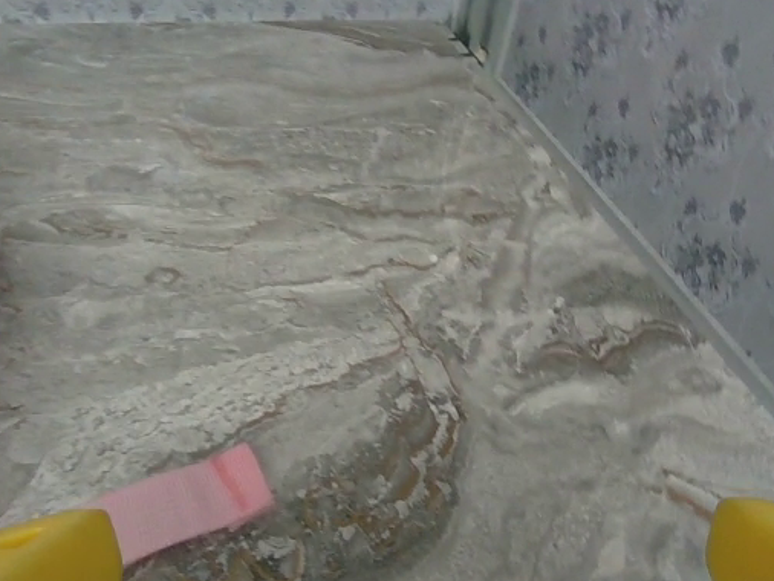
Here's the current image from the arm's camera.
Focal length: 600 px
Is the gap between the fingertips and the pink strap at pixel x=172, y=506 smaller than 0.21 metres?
yes

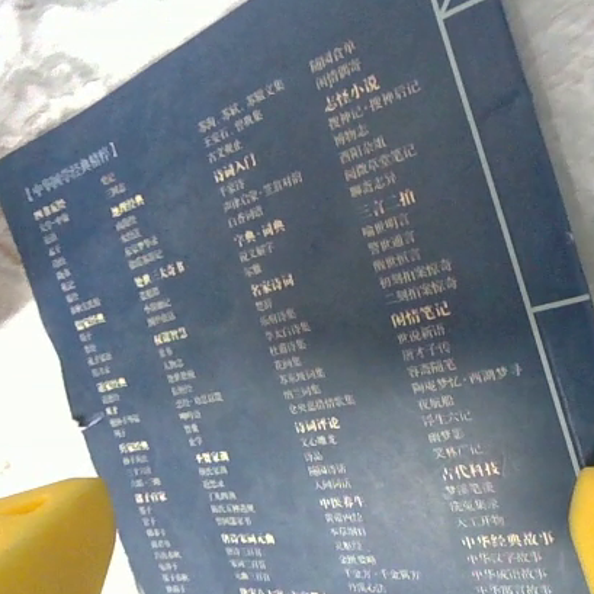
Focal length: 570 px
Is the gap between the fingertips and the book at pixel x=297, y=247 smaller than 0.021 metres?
no

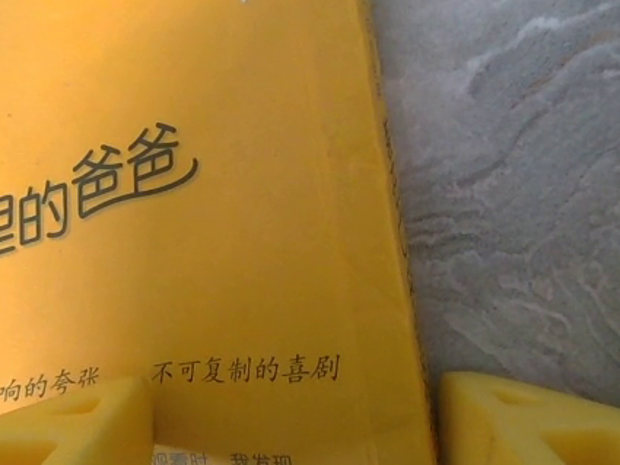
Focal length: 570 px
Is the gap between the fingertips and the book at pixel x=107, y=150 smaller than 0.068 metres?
yes

